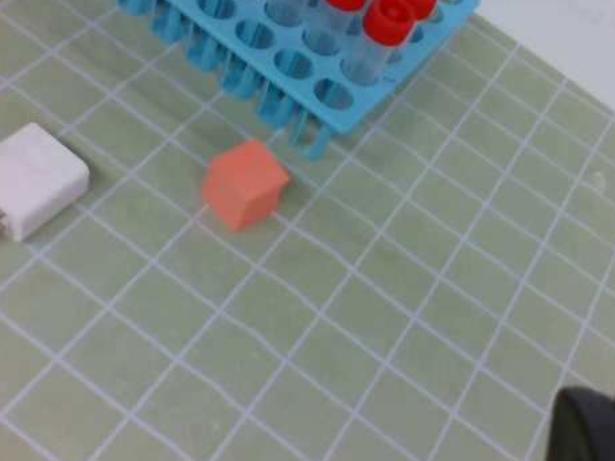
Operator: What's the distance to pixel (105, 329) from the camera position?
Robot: 16.5 in.
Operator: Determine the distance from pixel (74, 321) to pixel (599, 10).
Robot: 17.7 in.
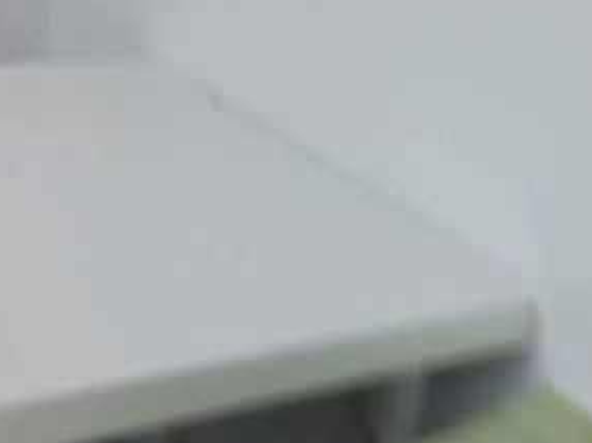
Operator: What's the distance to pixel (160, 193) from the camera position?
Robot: 33.6 in.
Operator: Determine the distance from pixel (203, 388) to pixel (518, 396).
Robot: 9.0 in.
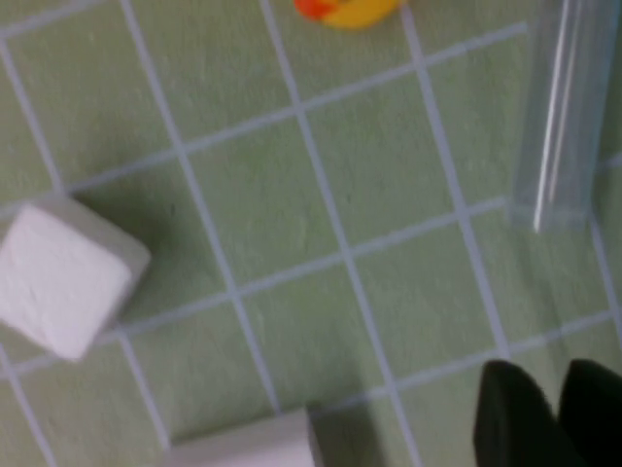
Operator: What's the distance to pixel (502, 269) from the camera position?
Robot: 7.8 in.
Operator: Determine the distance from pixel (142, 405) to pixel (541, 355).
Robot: 5.4 in.
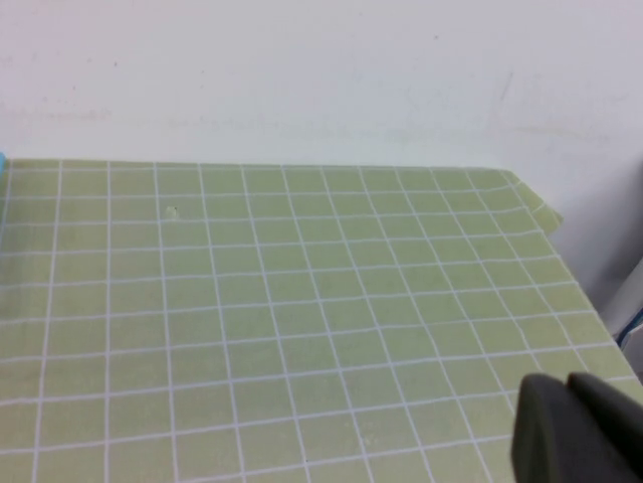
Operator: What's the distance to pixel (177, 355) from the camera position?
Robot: 19.7 in.
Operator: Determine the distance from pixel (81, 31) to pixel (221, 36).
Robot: 4.9 in.
